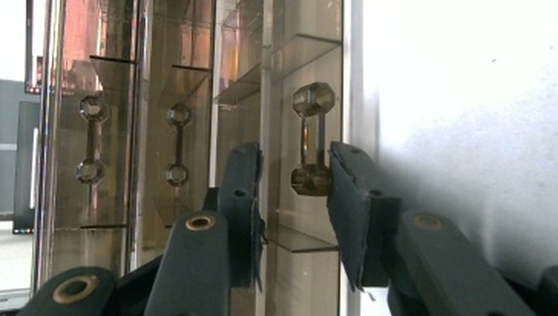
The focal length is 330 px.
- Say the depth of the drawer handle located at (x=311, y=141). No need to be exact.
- roughly 0.10 m
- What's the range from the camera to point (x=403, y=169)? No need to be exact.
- roughly 0.10 m
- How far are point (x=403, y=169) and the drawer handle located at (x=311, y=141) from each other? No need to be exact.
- roughly 0.03 m
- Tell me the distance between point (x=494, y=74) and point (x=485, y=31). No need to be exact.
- roughly 0.01 m
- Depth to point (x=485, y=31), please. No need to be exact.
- roughly 0.08 m
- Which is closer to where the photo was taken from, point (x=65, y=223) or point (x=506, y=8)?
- point (x=506, y=8)
